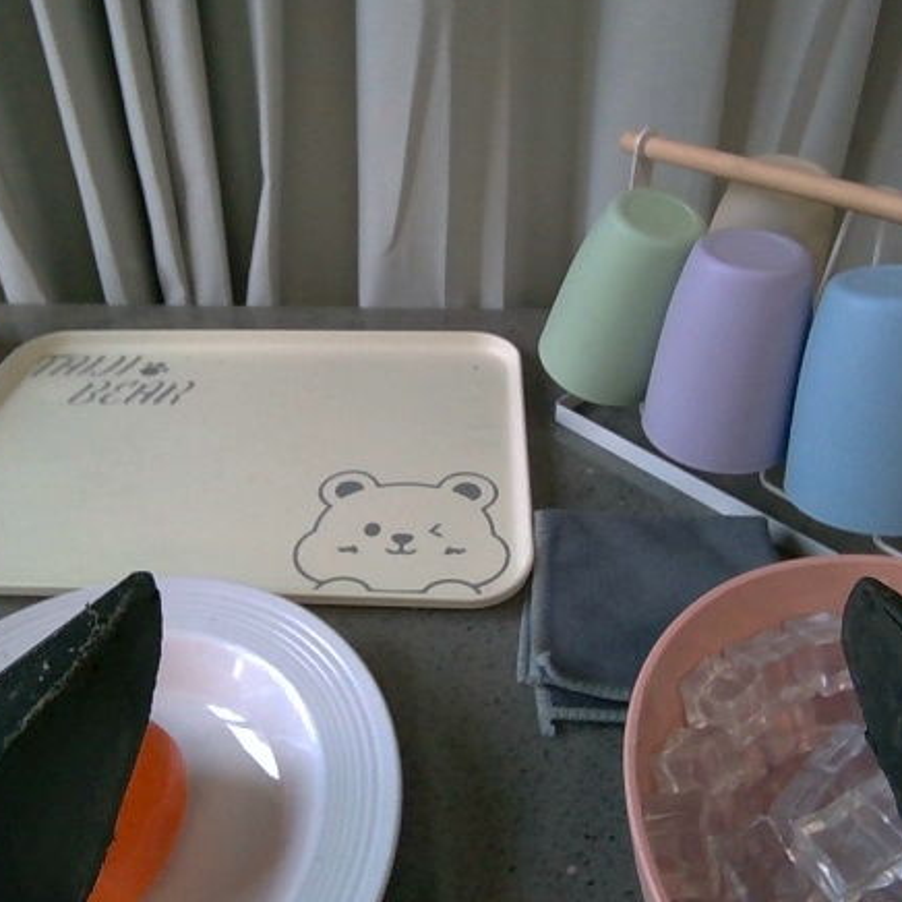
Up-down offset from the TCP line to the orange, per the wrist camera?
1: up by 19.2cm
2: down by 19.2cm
2
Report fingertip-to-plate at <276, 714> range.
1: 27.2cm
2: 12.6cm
1
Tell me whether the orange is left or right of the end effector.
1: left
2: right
1
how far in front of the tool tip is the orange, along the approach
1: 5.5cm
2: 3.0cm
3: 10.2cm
3
